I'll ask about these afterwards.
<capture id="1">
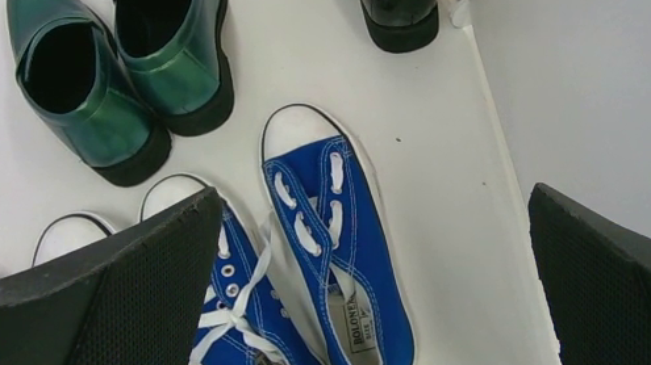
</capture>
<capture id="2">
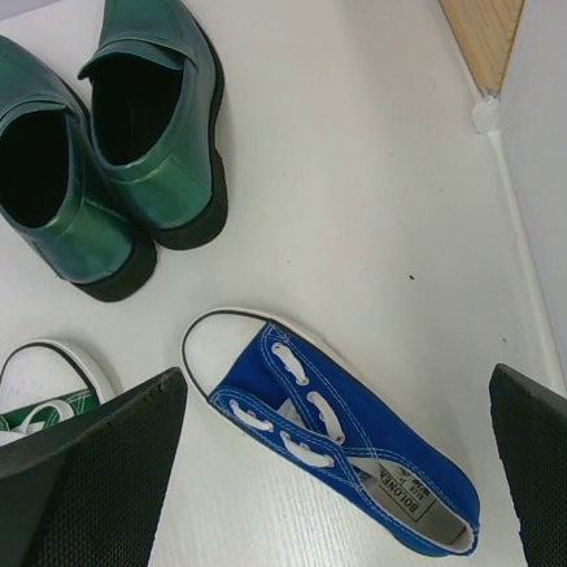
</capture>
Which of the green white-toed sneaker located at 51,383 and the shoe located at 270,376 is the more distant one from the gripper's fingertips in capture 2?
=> green white-toed sneaker
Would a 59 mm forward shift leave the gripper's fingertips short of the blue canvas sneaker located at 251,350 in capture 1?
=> Nope
